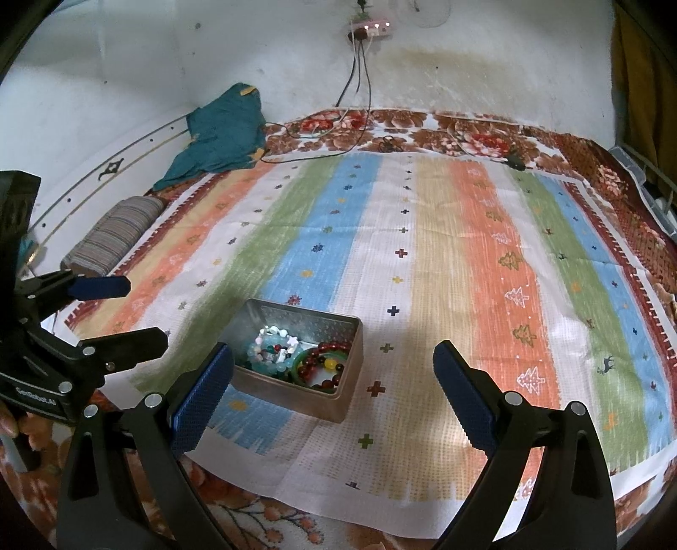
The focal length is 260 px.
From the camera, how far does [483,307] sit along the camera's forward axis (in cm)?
31.9

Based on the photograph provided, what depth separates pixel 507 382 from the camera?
0.236 meters

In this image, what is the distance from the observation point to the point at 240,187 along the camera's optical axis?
69.6 cm

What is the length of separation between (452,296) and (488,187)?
15.03 inches

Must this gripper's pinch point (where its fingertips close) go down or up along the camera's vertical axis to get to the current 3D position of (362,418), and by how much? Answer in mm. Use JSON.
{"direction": "down", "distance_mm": 106}

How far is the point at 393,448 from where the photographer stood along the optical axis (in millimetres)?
206

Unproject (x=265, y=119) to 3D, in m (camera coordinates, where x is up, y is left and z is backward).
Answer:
(0.755, 0.348, -1.054)

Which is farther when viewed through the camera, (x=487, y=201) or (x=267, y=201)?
(x=267, y=201)

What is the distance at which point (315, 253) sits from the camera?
442 mm

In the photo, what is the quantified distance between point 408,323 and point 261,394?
19.5 cm

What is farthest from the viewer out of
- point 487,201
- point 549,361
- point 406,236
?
point 487,201

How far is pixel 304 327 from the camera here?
0.980ft

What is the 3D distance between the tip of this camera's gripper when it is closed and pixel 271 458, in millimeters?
150

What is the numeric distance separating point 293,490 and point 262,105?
1.336m

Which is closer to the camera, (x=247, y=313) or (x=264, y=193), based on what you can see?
(x=247, y=313)

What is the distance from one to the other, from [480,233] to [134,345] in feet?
1.630

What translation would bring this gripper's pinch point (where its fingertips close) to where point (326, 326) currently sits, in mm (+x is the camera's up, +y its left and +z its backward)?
(-18, 14, -154)

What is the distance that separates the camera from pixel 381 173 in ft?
2.083

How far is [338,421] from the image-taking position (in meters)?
0.231

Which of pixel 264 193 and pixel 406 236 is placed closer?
pixel 406 236

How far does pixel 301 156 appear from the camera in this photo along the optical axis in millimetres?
798

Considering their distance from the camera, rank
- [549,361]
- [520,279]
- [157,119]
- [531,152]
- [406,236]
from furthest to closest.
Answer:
[157,119]
[531,152]
[406,236]
[520,279]
[549,361]

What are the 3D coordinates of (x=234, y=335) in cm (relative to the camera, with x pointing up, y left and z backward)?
(-6.7, 11.9, -27.8)

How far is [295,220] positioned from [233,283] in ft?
0.632

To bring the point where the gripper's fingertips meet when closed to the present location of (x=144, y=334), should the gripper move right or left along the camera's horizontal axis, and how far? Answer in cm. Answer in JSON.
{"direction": "left", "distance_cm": 10.2}

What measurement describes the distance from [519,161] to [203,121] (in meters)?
1.342

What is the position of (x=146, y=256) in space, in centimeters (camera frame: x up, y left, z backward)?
(5.1, 48.2, -52.5)
